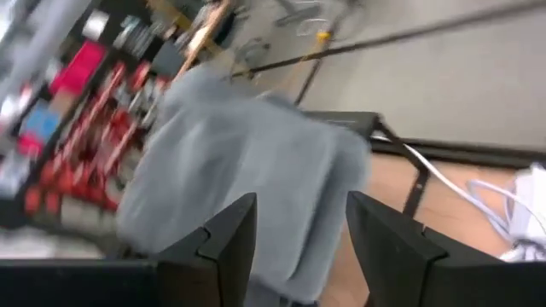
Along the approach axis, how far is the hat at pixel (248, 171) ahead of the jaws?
11.2cm

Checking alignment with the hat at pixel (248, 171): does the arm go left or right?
left

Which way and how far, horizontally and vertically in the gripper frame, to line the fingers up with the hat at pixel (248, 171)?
left by 3.2cm, down by 3.7cm

